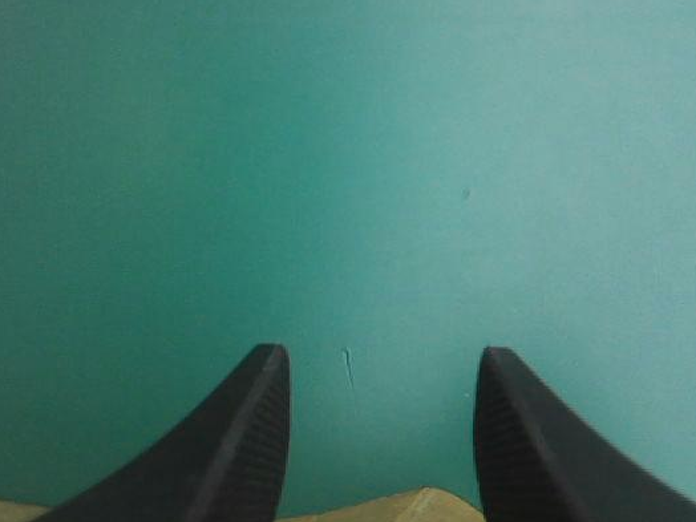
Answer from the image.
Between the surface at (x=514, y=181) and the surface at (x=198, y=415), the object deeper in the scene is the surface at (x=514, y=181).
The z-distance from the camera to the surface at (x=664, y=250) is 26.2 cm.
Out of the surface at (x=573, y=319) and the surface at (x=601, y=521), closest to the camera is the surface at (x=601, y=521).
The direct distance between the surface at (x=198, y=415) and the surface at (x=601, y=521) works out to 5.4 cm.
The surface at (x=664, y=250) lies at a distance from the surface at (x=514, y=181) of about 6.6 cm.
The distance from the camera to the surface at (x=379, y=504) is 26.6 cm.
The depth of the surface at (x=365, y=352) is 28.5 cm.
